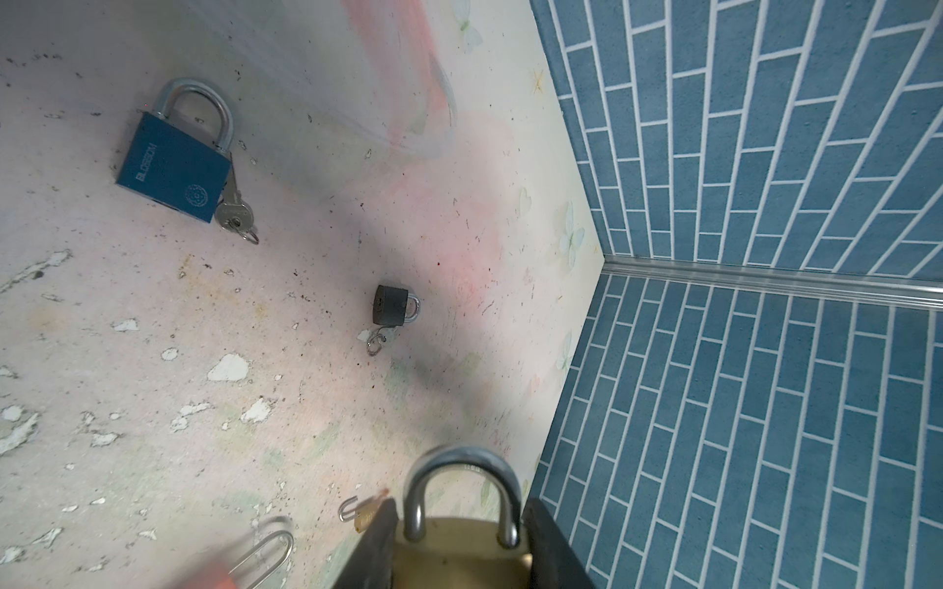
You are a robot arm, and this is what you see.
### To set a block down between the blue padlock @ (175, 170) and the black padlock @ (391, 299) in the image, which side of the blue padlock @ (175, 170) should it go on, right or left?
Right.

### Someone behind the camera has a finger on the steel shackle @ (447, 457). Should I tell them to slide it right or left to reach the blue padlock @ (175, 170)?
Left.

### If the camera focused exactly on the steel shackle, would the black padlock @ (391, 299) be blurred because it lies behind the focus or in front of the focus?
Behind the focus.

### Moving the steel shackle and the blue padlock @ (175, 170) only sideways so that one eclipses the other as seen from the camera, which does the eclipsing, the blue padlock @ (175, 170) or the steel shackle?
The steel shackle.

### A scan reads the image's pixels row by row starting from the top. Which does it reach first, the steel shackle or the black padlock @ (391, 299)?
The black padlock.

